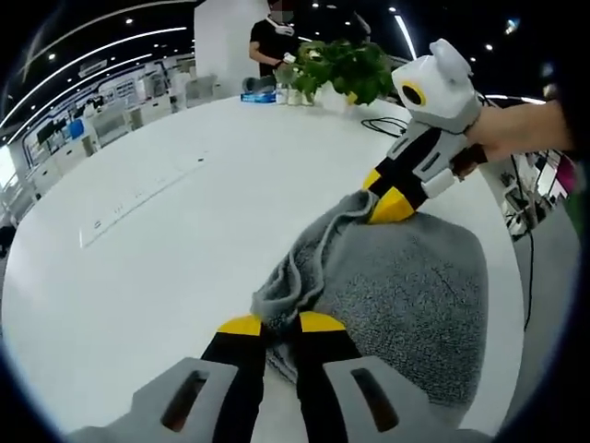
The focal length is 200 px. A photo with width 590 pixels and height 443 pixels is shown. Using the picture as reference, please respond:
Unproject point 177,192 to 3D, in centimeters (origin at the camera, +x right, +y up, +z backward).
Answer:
(-15.2, 4.4, -23.4)

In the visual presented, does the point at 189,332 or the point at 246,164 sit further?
the point at 246,164

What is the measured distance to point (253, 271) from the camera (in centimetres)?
15.7

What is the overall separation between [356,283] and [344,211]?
2.99 inches

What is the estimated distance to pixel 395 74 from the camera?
126 millimetres

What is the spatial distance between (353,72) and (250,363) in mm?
670

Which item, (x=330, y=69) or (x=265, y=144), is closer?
(x=265, y=144)

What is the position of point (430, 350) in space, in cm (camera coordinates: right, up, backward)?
(8.2, -7.3, -7.4)

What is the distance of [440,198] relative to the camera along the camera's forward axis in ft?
0.840

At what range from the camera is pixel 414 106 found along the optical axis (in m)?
0.140

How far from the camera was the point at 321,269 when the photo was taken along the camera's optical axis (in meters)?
0.129

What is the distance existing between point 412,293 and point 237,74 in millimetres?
3111

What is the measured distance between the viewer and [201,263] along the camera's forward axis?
159 mm

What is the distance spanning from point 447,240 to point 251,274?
179 mm

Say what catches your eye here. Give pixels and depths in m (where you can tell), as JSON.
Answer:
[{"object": "grey towel", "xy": [406, 296], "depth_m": 0.103}, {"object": "white tabletop", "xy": [166, 230], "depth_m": 0.185}, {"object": "leafy green plant", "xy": [345, 66], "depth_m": 0.430}, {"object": "black cable", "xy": [383, 122]}]

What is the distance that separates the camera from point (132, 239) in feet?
0.565

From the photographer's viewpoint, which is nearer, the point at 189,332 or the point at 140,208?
the point at 189,332

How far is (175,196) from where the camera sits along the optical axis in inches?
8.96
